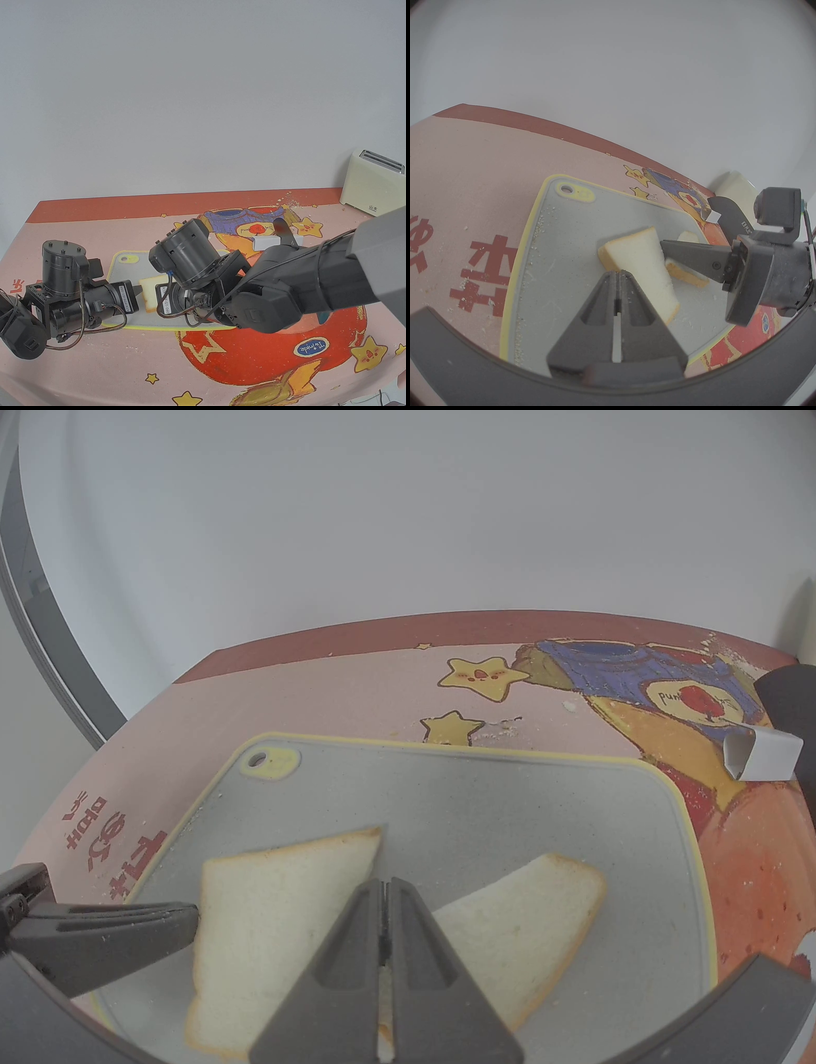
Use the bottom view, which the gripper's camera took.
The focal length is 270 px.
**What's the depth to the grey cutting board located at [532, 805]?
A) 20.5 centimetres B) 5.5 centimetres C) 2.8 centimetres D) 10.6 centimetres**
D

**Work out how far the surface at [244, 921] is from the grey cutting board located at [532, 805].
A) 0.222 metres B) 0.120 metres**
B

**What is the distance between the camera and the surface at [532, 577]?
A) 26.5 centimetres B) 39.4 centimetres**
A

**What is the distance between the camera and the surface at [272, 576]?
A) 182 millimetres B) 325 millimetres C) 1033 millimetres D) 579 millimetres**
B

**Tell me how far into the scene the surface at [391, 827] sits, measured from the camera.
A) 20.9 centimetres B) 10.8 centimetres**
B

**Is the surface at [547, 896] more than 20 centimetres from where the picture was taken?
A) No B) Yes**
A

